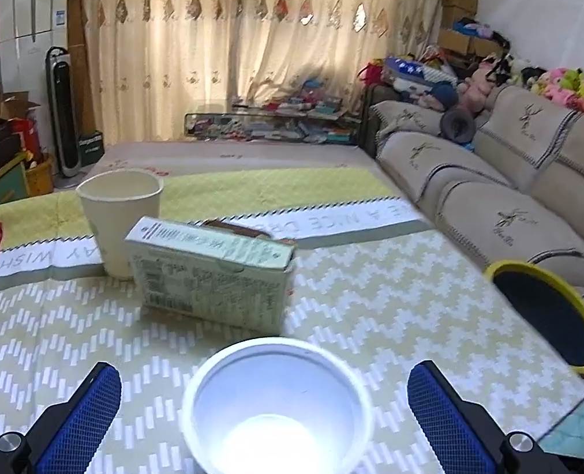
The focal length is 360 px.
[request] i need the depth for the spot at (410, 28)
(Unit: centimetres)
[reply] 243 centimetres
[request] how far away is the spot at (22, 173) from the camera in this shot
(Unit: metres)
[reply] 1.61 metres
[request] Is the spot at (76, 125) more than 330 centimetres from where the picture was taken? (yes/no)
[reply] no
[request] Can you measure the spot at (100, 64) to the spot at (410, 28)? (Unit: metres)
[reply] 2.46 metres
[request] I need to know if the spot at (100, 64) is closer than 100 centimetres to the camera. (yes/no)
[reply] no
